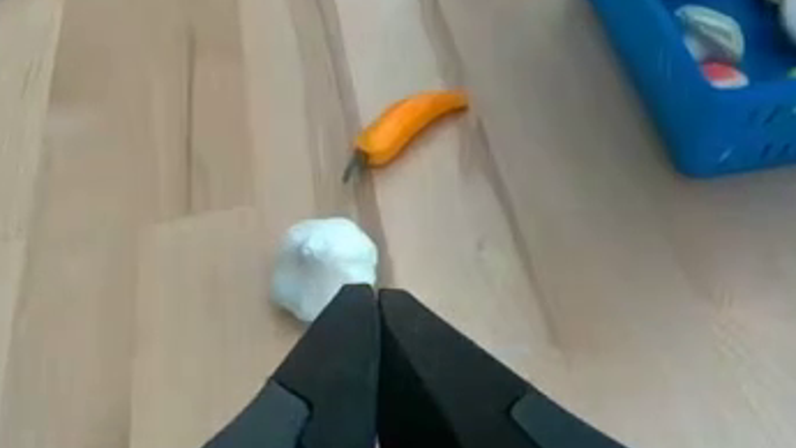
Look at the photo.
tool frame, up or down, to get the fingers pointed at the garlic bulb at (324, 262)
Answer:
down
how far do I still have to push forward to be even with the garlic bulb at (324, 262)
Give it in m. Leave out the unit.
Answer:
0.122
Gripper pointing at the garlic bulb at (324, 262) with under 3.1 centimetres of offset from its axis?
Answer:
No.
